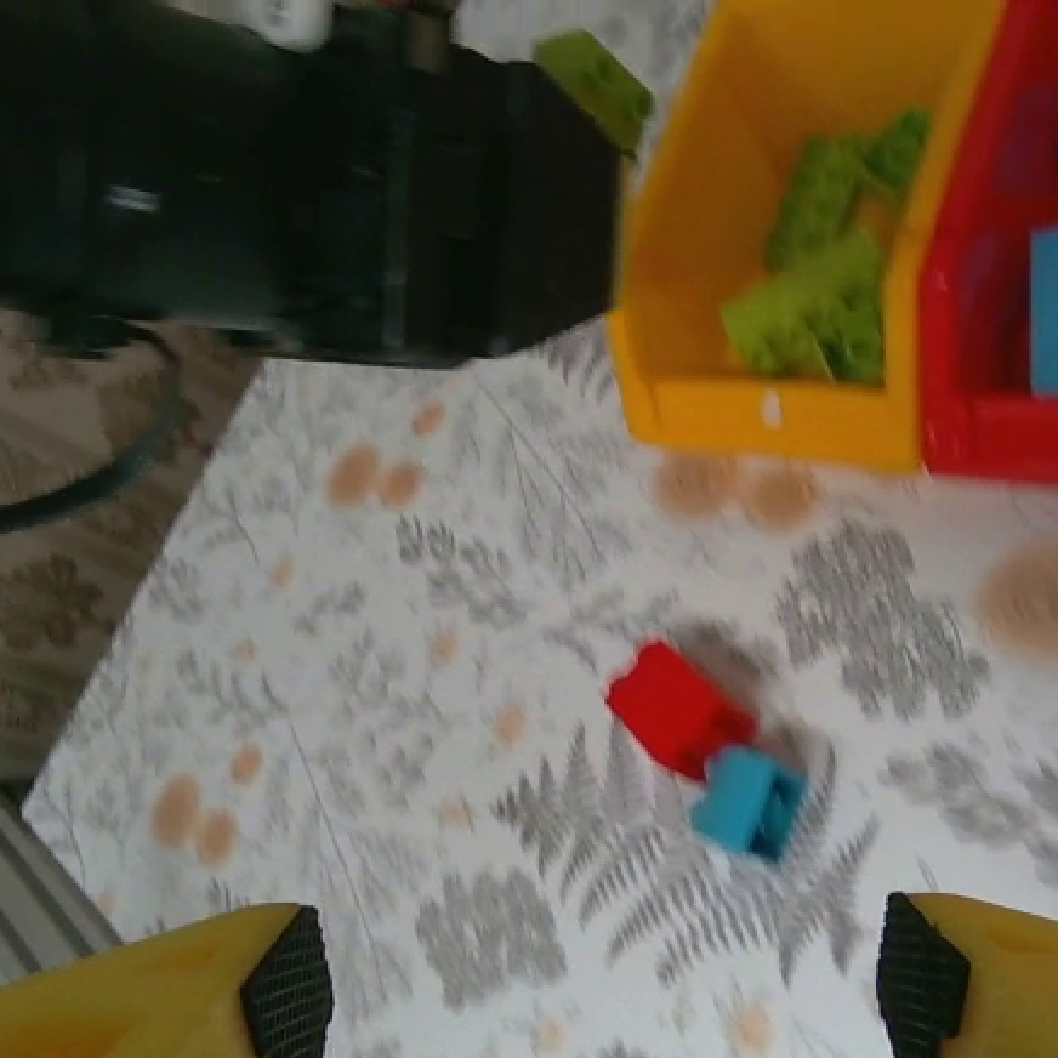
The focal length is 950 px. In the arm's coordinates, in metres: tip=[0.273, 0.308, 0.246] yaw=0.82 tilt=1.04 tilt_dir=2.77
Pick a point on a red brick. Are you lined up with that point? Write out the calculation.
Red brick: at (680, 704)
Where the gripper would land if lowered vertically: (1033, 1023)
Offset right in the picture ~ -0.087 m
Offset up in the picture ~ 0.103 m
Picture right, in the arm's axes = (cos(yaw), sin(yaw)) = (cos(0.82), sin(0.82)) = (0.682, 0.731)
Picture up, in the arm's axes = (-sin(yaw), cos(yaw)) = (-0.731, 0.682)
Move = offset right * picture right + offset up * picture up = -0.087 * (0.682, 0.731) + 0.103 * (-0.731, 0.682) = (-0.135, 0.007) m
Target = tip + move = (0.273, 0.308) + (-0.135, 0.007) = (0.138, 0.315) m
Distance to move = sqrt((-0.135)**2 + 0.007**2) = 0.135 m
Lined up (within 0.02 m)? 0.135 >= 0.02, so no
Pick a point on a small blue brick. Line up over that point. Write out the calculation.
Small blue brick: at (748, 804)
Where the gripper would land if lowered vertically: (1033, 1023)
Offset right in the picture ~ -0.066 m
Offset up in the picture ~ 0.066 m
Picture right, in the arm's axes = (cos(yaw), sin(yaw)) = (cos(0.82), sin(0.82)) = (0.682, 0.731)
Picture up, in the arm's axes = (-sin(yaw), cos(yaw)) = (-0.731, 0.682)
Move = offset right * picture right + offset up * picture up = -0.066 * (0.682, 0.731) + 0.066 * (-0.731, 0.682) = (-0.093, -0.003) m
Target = tip + move = (0.273, 0.308) + (-0.093, -0.003) = (0.180, 0.305) m
Distance to move = sqrt((-0.093)**2 + (-0.003)**2) = 0.093 m
Lined up before the move (within 0.02 m)? 0.093 >= 0.02, so no
